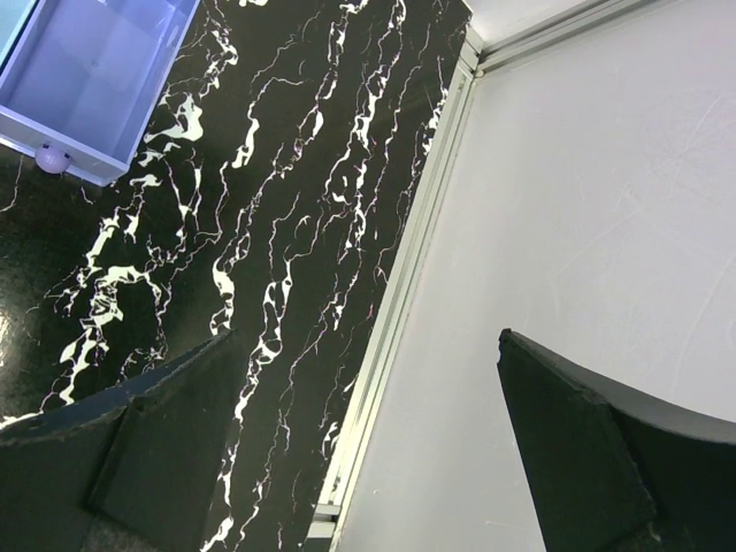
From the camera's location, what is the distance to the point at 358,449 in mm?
543

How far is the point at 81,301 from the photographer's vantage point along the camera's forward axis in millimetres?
335

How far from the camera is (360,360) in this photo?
498mm

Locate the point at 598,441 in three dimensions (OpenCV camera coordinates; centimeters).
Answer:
(4.2, 3.0, 8.3)

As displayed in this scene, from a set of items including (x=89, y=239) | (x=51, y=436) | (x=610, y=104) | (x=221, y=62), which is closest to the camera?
(x=51, y=436)

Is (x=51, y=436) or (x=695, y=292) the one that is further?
(x=695, y=292)

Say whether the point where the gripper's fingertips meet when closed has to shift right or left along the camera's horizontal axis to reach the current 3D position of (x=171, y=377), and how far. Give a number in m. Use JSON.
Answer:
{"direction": "left", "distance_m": 0.043}

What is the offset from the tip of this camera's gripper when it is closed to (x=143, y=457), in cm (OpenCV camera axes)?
(-4.2, 1.4, -6.4)

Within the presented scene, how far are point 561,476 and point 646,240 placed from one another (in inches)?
14.97

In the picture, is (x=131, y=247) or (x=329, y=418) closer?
(x=131, y=247)

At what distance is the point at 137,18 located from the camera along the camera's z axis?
1.159 feet

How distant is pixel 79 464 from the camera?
0.067 m

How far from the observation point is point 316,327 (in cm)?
46.3

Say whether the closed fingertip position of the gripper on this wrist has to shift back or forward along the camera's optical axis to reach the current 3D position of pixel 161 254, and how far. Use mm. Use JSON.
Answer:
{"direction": "forward", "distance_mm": 221}

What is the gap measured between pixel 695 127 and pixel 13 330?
23.08 inches

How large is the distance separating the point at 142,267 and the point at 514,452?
0.370 metres

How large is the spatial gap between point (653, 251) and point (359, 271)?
0.283 m

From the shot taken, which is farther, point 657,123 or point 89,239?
point 657,123

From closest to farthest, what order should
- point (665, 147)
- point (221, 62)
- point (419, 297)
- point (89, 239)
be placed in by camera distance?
point (89, 239), point (221, 62), point (665, 147), point (419, 297)

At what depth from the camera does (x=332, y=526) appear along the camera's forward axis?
0.506 m

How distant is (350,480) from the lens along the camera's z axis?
1.757 ft

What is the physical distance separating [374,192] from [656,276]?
0.947ft

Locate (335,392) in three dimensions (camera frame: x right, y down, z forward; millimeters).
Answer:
(-39, 118, 477)

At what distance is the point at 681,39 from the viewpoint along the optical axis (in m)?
0.454

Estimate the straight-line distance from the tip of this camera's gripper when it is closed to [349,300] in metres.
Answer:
0.339

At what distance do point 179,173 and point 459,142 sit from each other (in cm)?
40.2

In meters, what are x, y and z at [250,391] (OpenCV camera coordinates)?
(-0.114, 0.103, 0.419)
